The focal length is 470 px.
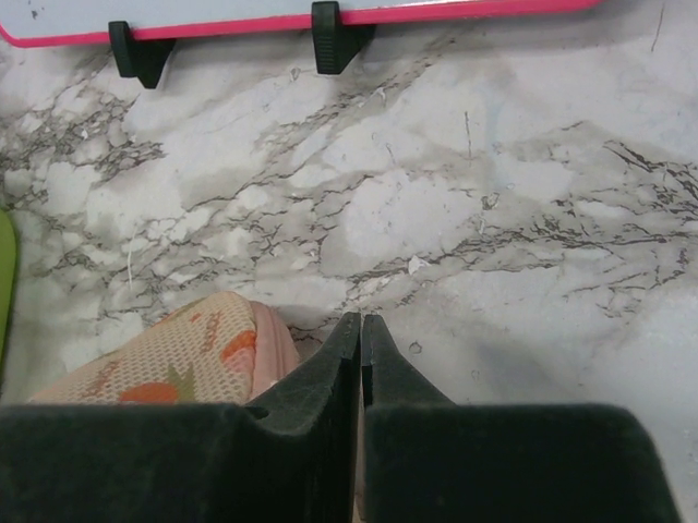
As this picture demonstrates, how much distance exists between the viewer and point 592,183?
181mm

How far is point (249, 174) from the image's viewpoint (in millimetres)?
271

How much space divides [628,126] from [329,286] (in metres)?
0.147

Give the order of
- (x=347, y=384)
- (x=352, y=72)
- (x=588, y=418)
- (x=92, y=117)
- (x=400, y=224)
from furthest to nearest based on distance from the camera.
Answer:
(x=92, y=117) → (x=352, y=72) → (x=400, y=224) → (x=347, y=384) → (x=588, y=418)

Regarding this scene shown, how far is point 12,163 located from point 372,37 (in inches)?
12.77

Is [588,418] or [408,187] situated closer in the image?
[588,418]

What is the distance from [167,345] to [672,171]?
199mm

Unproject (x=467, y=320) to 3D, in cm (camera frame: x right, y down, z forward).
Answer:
(5.0, 2.5, 19.8)

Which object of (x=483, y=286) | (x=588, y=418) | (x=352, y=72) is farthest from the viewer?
(x=352, y=72)

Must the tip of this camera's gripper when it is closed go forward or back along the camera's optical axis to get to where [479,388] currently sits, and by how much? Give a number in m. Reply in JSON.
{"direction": "forward", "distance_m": 0.041}

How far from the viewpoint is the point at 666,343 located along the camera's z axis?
0.160 metres

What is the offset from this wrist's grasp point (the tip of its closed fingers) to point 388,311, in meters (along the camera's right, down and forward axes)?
(0.014, 0.003, 0.067)

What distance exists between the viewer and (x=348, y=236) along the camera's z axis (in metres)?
0.233

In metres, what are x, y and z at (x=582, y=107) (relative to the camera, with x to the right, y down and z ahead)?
(0.096, -0.064, 0.188)

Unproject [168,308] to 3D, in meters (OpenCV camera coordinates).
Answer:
(-0.105, 0.028, 0.286)

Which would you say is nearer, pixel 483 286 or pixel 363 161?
pixel 483 286

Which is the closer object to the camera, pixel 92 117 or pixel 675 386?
pixel 675 386

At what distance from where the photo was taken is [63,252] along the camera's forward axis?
34.5cm

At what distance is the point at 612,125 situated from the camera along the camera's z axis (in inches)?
7.12

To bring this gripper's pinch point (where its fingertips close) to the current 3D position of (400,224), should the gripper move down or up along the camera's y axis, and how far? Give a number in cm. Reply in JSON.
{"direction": "up", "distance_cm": 3.6}

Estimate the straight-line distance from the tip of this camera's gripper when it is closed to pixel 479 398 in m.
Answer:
0.074

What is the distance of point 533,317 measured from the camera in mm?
184

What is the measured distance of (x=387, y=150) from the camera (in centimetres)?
23.0

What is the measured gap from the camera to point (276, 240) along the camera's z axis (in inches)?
10.01

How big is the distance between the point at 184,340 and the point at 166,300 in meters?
0.119

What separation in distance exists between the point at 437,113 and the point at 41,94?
34.2cm
